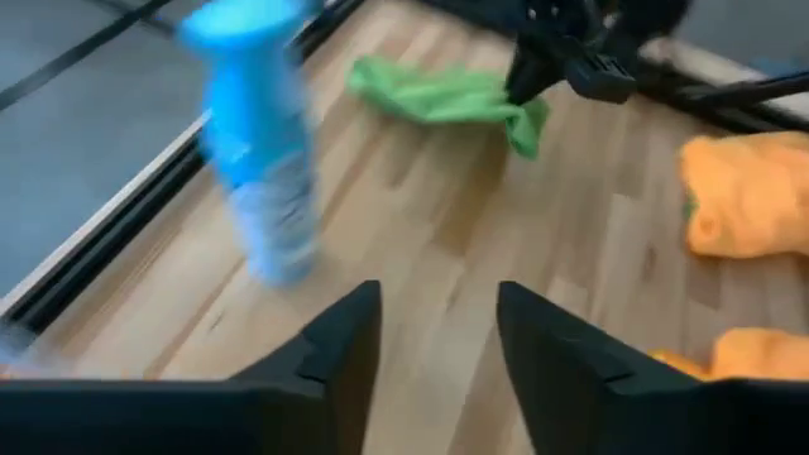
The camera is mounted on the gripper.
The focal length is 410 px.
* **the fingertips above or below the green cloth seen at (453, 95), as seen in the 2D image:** below
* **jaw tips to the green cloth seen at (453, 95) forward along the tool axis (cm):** 38.0
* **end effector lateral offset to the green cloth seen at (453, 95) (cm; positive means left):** -3.9
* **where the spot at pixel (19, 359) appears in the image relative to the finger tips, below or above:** below
